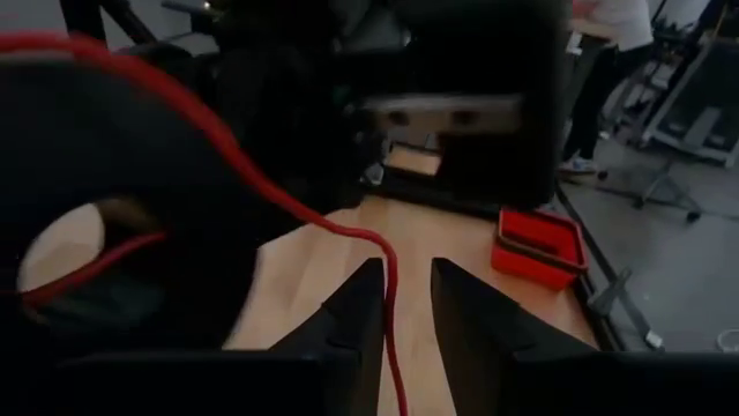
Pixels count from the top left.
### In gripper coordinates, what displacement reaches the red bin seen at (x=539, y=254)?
Right by 7.6 in, then down by 6.1 in, then forward by 12.2 in.

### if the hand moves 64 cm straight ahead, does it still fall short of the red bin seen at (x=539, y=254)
Nope.

